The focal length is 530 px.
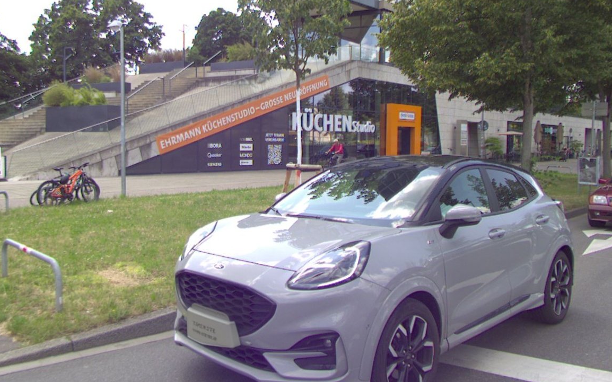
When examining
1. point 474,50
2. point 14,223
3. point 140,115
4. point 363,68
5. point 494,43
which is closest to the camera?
point 14,223

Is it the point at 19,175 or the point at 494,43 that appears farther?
the point at 19,175

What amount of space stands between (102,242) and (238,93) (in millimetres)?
20882

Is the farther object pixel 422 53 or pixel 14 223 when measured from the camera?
pixel 422 53

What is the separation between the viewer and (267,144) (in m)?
27.2

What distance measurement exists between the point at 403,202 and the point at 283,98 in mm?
24023

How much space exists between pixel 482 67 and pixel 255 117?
14.2 meters

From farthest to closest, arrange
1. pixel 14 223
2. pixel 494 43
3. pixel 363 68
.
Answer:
pixel 363 68, pixel 494 43, pixel 14 223

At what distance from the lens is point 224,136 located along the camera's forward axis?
82.3ft

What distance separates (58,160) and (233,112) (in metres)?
8.71

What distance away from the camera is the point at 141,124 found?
77.6 feet

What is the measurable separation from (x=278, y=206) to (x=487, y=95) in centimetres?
1324

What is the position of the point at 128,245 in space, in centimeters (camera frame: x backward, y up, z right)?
(-734, -77, -255)

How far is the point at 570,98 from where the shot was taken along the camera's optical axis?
2607 cm

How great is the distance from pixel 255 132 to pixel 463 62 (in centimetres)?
1321

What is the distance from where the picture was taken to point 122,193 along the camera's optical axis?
15285 mm

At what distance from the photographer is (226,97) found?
1059 inches

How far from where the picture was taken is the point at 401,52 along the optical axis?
54.7 feet

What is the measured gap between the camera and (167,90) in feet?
96.7

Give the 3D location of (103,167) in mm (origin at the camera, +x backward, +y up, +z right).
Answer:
(-20548, 914, -8233)

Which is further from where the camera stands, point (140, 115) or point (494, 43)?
point (140, 115)

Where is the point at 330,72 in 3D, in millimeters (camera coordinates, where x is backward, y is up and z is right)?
(-30524, 6599, 1378)

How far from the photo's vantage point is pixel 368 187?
5.57 meters
